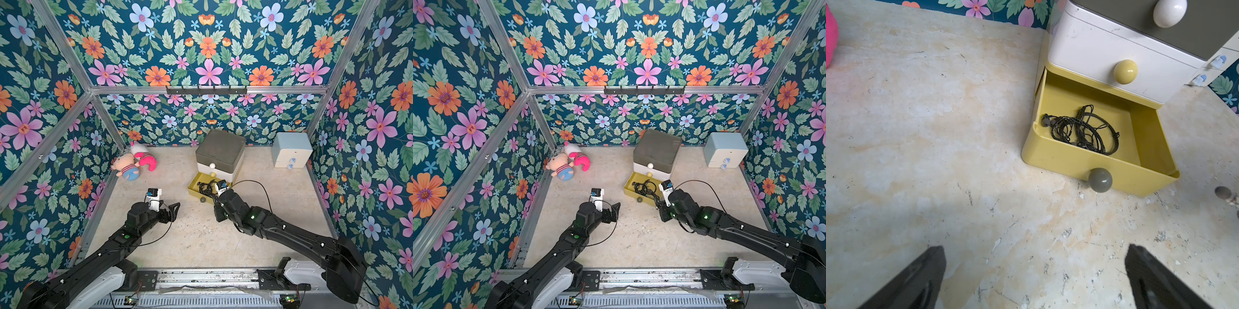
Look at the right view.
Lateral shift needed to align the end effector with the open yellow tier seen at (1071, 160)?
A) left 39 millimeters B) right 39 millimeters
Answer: B)
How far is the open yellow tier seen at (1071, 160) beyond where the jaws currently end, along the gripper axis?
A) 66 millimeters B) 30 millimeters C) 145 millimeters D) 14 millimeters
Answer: C)
